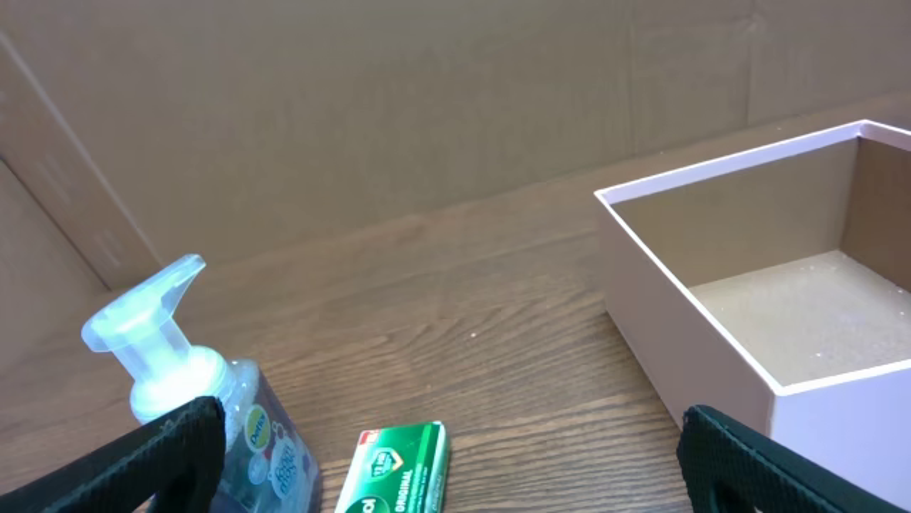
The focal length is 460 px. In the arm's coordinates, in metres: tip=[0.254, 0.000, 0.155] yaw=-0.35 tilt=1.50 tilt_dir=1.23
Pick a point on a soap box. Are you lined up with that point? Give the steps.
Soap box: pixel (400, 468)
Going straight down, the gripper lands: below the picture
Offset right in the picture ≈ -0.065 m
Offset up in the picture ≈ 0.097 m
Picture right, in the arm's axes = (cos(yaw), sin(yaw)) = (cos(-0.35), sin(-0.35)) = (0.939, -0.343)
Picture up, in the arm's axes = (-sin(yaw), cos(yaw)) = (0.343, 0.939)
Move = offset right × picture right + offset up × picture up = -0.065 × (0.939, -0.343) + 0.097 × (0.343, 0.939) = (-0.028, 0.113) m
Target = tip + move = (0.254, 0.000) + (-0.028, 0.113) = (0.226, 0.113) m
Length of the move = √((-0.028)² + 0.113²) = 0.116 m
Lined up (within 0.02 m)? 0.116 ≥ 0.02, so no
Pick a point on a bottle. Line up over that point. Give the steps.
Bottle: pixel (259, 442)
Going straight down, the gripper lands: below the picture
Offset right in the picture ≈ -0.124 m
Offset up in the picture ≈ 0.088 m
Picture right, in the arm's axes = (cos(yaw), sin(yaw)) = (cos(-0.35), sin(-0.35)) = (0.939, -0.343)
Picture up, in the arm's axes = (-sin(yaw), cos(yaw)) = (0.343, 0.939)
Move = offset right × picture right + offset up × picture up = -0.124 × (0.939, -0.343) + 0.088 × (0.343, 0.939) = (-0.086, 0.125) m
Target = tip + move = (0.254, 0.000) + (-0.086, 0.125) = (0.168, 0.125) m
Length of the move = √((-0.086)² + 0.125²) = 0.152 m
Lined up already (within 0.02 m)? 0.152 ≥ 0.02, so no
